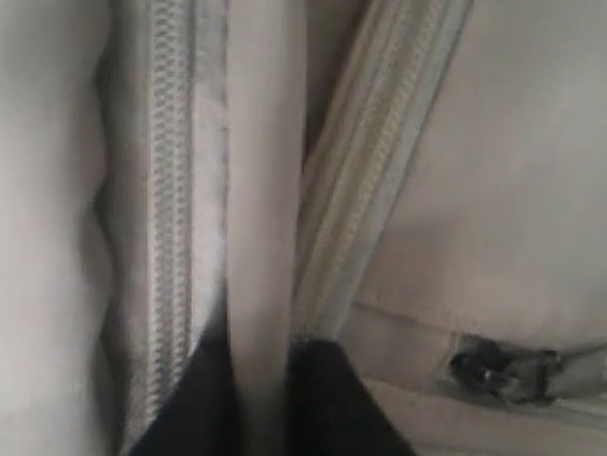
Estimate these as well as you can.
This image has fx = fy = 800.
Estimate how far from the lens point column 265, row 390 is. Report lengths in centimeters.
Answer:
10.1 cm
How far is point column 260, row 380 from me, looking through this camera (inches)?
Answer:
4.1 in
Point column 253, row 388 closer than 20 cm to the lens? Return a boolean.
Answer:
True
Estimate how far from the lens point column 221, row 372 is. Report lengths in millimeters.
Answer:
101 mm
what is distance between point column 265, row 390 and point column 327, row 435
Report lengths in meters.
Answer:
0.015 m
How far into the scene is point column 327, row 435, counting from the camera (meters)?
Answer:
0.088 m
